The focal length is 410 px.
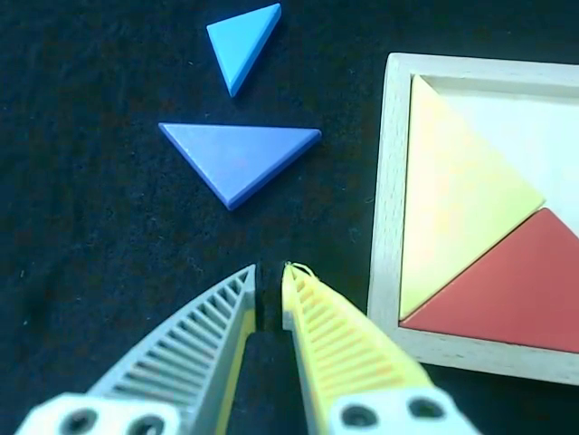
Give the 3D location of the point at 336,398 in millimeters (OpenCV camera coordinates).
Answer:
(11, 37, 82)

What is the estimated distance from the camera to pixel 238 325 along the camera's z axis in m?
0.111

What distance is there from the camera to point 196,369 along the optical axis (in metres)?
0.090

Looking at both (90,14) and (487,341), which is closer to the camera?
(487,341)

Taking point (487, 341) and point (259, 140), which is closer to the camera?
point (487, 341)

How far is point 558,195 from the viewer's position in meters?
0.154

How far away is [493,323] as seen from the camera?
14.0cm

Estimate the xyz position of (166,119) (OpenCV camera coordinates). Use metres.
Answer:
(-0.048, -0.040, 0.175)

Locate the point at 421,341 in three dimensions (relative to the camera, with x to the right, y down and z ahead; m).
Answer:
(0.048, 0.044, 0.140)

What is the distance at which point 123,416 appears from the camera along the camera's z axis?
0.072m

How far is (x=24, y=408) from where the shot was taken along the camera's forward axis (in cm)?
14.6

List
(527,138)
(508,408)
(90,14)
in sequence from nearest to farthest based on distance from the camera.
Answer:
1. (508,408)
2. (527,138)
3. (90,14)

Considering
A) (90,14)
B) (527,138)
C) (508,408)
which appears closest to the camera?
(508,408)

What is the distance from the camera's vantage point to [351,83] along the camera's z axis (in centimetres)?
17.3

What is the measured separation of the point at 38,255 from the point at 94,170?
3.9 centimetres

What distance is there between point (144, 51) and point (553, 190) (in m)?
0.178

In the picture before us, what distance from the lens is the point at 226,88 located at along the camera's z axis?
6.98 inches

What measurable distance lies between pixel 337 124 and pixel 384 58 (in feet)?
0.120

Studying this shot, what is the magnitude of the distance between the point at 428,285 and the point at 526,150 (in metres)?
0.067

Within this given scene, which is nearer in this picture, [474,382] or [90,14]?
[474,382]

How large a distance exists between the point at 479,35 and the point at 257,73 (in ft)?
0.314

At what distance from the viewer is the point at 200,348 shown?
9.7 cm

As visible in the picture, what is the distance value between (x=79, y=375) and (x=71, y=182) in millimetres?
75
